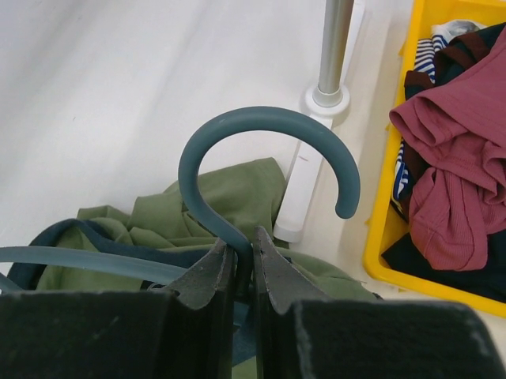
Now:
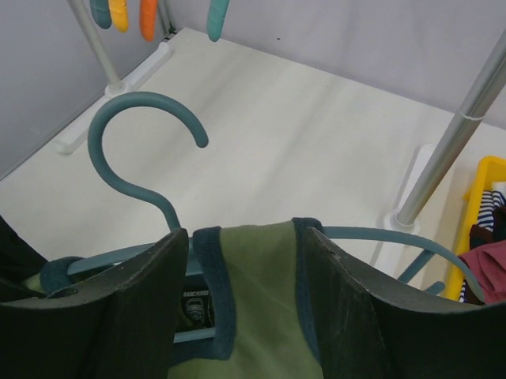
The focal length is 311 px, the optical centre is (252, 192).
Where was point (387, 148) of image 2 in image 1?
[307, 14]
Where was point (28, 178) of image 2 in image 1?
out of view
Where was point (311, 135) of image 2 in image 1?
[213, 16]
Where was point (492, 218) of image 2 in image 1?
[432, 66]
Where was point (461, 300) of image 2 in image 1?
[397, 165]
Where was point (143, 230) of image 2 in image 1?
[12, 169]
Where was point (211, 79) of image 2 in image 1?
out of view
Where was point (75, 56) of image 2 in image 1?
out of view
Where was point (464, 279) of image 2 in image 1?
[402, 140]
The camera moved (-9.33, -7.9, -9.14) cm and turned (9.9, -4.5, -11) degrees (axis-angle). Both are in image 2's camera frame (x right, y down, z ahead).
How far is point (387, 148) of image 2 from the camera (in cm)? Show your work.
Same point in image 1: (307, 14)
Lens distortion: small
Corrected for the turn = (307, 14) rotated by (-9.9, 4.5, 11) degrees = (354, 91)
Parallax in y = 91 − 148 = -57 px
Pixels from centre = 91 − 192 = -101 px
Depth = (focal length × move down − pixels from centre × move ahead) ÷ parallax = (311 × (-7.9) − (-101) × (-9.14)) ÷ (-57) = (-2456.9 − 923.14) ÷ (-57) = -3380.04 ÷ (-57) = 59.3 cm
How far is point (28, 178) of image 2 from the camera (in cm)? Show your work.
Same point in image 1: out of view, so can't triangulate
Depth by eye ≈ 58.8 cm
